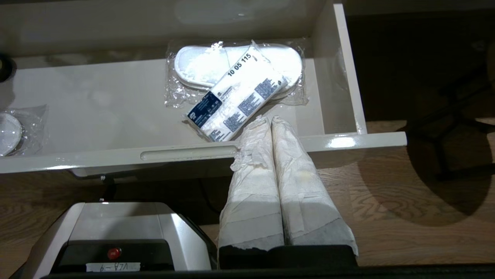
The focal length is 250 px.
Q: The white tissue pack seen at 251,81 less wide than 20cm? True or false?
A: True.
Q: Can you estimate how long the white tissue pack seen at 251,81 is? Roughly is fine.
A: Approximately 19cm.
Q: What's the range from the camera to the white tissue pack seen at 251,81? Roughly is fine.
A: I'd estimate 48cm.
